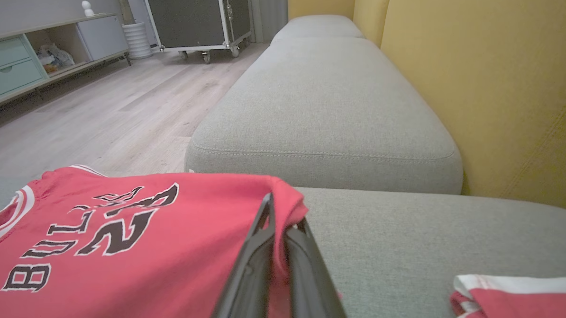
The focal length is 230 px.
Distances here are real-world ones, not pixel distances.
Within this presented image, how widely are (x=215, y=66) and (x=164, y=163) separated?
5.082ft

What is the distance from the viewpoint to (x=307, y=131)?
0.459 meters

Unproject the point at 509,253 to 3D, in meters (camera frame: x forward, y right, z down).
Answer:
(0.210, 0.215, 0.089)

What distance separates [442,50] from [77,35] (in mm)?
2634

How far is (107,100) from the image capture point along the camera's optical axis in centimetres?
169.2

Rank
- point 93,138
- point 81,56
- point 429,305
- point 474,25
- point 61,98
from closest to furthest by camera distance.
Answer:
point 429,305, point 474,25, point 93,138, point 61,98, point 81,56

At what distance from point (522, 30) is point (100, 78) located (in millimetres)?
2822

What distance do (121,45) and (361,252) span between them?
2.989 metres

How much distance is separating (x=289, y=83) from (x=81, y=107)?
173.2cm

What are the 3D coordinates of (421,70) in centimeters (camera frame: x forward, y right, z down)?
(70.8, 40.2, -25.7)

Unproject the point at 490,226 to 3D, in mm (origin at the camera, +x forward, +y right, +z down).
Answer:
(241, 221, 72)

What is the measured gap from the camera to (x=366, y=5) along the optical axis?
1578 mm

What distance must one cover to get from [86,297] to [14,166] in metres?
1.485

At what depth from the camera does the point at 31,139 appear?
1.252m

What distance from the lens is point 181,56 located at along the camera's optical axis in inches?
103.32

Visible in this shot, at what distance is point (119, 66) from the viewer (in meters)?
2.489

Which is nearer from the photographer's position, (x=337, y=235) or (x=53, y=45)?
(x=337, y=235)

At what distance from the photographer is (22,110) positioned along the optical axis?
164.6 centimetres

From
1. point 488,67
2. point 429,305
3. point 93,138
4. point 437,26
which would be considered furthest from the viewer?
point 93,138

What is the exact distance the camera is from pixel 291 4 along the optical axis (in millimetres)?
2260

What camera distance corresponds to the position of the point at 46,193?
0.293m

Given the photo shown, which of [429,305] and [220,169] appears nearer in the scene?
[429,305]

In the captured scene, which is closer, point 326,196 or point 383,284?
point 383,284
